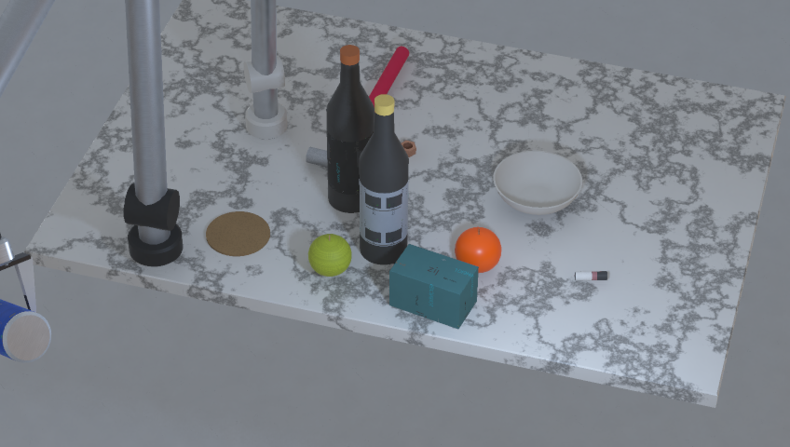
Prompt: Tell me: the spot at 374,388 or the bowl at 538,182, which is nearer the camera? Answer in a sentence.
Response: I'd say the bowl at 538,182.

Prompt: Estimate how far the spot at 374,388 lies from the battery at 591,276 in the physical scene. I need it in m. Answer in a sentence.
Response: The distance is about 1.20 m.

Prompt: In this picture, how far from the camera is the battery at 591,276? I need it in m. Answer in a sentence.
Response: It's roughly 3.11 m from the lens.

Prompt: Between the bottle at 383,189 and the spot at 584,391, which is further from where the shot was taken? Answer in a sentence.
Response: The spot at 584,391 is farther.

Prompt: How far apart are the bowl at 538,182 and the bottle at 383,189 in real space, point to point? I need it in m. Answer in a sentence.
Response: That's roughly 0.36 m.

